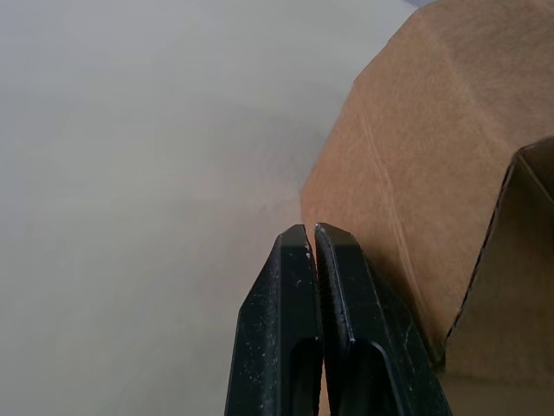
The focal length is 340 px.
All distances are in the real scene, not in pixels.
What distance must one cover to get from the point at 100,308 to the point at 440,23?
0.120 m

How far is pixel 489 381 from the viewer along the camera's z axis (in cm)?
7.0

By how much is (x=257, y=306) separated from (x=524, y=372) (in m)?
0.060

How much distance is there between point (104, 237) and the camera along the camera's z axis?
113mm

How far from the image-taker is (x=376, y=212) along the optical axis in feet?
0.296

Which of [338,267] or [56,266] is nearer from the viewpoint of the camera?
[338,267]

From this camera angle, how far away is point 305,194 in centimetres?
15.9

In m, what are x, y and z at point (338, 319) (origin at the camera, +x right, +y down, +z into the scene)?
(0.012, 0.021, 0.064)

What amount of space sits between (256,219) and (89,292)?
2.50 inches

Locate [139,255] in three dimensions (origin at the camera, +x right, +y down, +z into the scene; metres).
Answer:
(-0.045, 0.016, 0.113)

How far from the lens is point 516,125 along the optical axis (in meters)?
0.059

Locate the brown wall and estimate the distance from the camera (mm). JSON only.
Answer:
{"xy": [415, 173], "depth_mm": 79}

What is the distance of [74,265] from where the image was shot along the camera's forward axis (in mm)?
104

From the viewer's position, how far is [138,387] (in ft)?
0.294

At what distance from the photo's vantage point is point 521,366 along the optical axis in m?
0.071

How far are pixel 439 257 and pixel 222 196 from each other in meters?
0.092

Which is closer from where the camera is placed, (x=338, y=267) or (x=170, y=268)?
(x=338, y=267)
